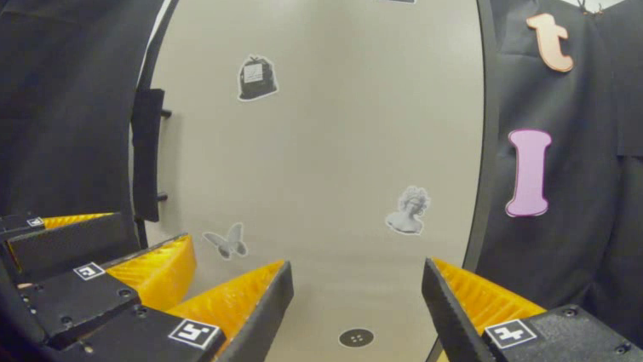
> What is the depth value of the spot at pixel 263,163? Answer in a sentence.
The depth of the spot at pixel 263,163 is 0.234 m.
> Looking at this photo, would you say the spot at pixel 569,145 is nearer to the camera than the spot at pixel 242,336? (yes/no)
No.
> From the camera, how far is the spot at pixel 269,54? Answer in a sentence.
In this image, the depth of the spot at pixel 269,54 is roughly 0.223 m.
> Is the spot at pixel 539,245 nearer to the point the photo was taken from than the spot at pixel 175,313? (yes/no)
No.
> Could you estimate how far the spot at pixel 218,342 is from the camera? Answer in a sentence.
The spot at pixel 218,342 appears at a camera distance of 0.070 m.
